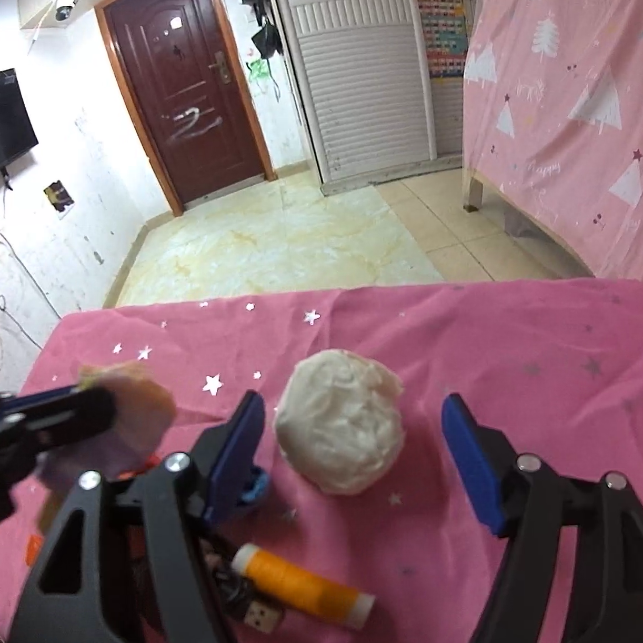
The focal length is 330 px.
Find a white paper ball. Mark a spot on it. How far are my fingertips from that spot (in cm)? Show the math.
Where the fingertips would meet: pixel (356, 409), depth ≈ 12.9 cm
White paper ball: pixel (337, 424), depth ≈ 11.6 cm
Ahead = object depth − fingertip depth = 11.6 − 12.9 = -1.3 cm
Right of the fingertips ≈ -0.7 cm
Down from the fingertips ≈ 0.2 cm
Distance = √(ahead² + right² + down²) = √((-1.3)² + (-0.7)² + 0.2²) = 1.5 cm
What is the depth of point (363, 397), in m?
0.119
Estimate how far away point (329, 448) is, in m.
0.113
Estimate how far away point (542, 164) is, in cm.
93.1
